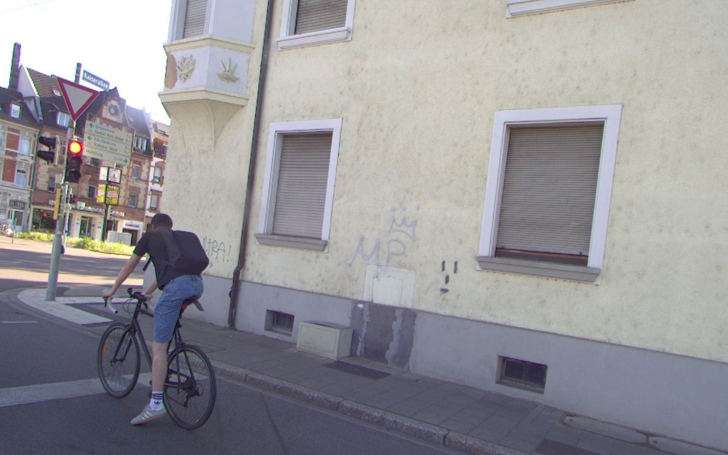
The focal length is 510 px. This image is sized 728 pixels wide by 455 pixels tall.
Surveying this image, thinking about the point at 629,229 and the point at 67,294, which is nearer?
the point at 629,229

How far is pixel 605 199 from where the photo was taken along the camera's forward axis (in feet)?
20.2

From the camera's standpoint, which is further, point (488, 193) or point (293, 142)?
point (293, 142)

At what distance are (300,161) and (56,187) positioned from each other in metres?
58.5

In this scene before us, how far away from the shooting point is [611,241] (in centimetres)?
607

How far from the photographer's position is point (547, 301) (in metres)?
6.35

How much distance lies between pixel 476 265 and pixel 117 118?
64743mm

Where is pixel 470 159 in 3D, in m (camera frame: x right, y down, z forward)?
(1.47, -0.90, 7.10)

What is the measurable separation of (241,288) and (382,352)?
300 cm

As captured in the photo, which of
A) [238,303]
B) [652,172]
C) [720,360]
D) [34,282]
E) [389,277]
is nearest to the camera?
[720,360]

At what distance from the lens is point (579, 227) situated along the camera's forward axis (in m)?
6.42

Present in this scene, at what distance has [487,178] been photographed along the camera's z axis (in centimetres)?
691

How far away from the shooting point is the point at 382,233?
25.1 ft

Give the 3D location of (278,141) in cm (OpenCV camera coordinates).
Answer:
(-150, -143, 896)

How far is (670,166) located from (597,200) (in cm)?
83

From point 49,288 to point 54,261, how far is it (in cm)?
1065

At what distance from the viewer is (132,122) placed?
67.6 m

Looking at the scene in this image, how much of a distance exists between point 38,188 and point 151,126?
57.8 feet

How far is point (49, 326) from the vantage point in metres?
7.83

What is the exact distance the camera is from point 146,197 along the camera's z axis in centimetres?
6638

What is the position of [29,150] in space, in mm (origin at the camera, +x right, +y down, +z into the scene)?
(-35710, -7858, 54338)

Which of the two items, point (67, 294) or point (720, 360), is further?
point (67, 294)

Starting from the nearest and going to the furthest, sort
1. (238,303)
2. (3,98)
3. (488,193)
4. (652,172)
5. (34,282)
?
(652,172)
(488,193)
(238,303)
(34,282)
(3,98)
